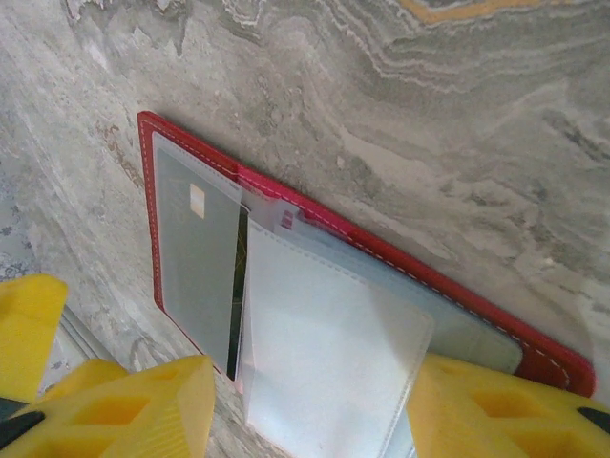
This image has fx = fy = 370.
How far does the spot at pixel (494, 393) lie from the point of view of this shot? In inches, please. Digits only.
2.8
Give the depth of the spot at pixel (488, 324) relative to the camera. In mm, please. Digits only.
79
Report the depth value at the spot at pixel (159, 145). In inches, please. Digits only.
5.4
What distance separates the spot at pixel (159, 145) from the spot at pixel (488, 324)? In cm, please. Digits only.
12.1
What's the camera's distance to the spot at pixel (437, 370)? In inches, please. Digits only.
3.1
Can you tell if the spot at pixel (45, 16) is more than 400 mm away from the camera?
Nope.
